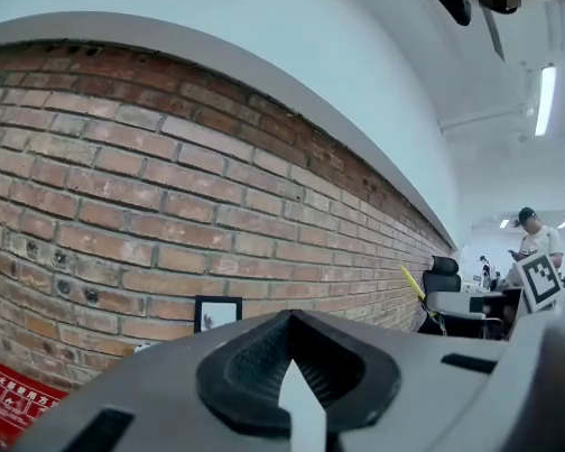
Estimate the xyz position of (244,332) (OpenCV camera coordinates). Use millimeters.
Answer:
(-19, 53, 75)

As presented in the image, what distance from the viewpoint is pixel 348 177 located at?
0.630m

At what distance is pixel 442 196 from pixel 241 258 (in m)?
1.714

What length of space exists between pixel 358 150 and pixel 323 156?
14.6 centimetres

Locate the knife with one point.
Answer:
[413, 282]

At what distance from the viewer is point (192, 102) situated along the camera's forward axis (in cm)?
34.1

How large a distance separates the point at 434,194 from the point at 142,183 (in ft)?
5.089

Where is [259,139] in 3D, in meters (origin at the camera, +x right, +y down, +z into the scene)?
(-0.065, -0.241, 0.439)

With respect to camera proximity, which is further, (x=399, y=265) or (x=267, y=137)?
(x=399, y=265)

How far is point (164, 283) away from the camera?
0.320m

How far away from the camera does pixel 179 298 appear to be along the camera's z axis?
1.098 feet

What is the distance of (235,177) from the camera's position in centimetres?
40.8

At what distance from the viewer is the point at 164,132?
315 mm

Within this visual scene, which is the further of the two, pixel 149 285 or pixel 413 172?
pixel 413 172

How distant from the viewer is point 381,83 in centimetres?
58.7

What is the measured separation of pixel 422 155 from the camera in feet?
2.725

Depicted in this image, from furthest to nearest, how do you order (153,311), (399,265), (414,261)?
(414,261) > (399,265) > (153,311)

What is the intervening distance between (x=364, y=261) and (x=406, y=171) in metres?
0.461
